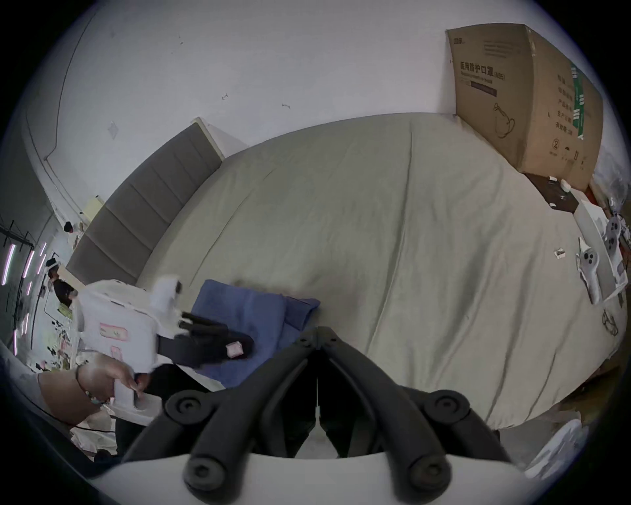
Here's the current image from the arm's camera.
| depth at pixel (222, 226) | 540mm |
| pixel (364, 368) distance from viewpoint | 66mm |
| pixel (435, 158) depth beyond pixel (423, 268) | 154mm |
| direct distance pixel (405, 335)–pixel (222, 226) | 561mm |
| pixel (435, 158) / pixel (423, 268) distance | 377mm |
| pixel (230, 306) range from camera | 304mm |
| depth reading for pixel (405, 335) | 221mm |
